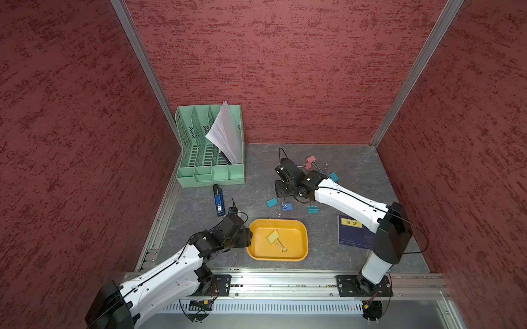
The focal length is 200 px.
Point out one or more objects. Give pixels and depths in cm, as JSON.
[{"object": "green file organizer", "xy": [201, 163], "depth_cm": 112.0}, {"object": "blue black stapler", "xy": [219, 196], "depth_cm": 95.0}, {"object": "white paper stack", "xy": [224, 135], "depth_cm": 95.1}]
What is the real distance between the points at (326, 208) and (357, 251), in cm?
22.1
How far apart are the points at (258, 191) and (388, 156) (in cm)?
76.4
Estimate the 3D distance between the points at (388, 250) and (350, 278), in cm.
39.0
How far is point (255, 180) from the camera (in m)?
1.082
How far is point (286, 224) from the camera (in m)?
0.884
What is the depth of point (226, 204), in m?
0.979
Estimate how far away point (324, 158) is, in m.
1.178
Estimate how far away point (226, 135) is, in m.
0.959
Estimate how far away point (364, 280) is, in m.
0.656
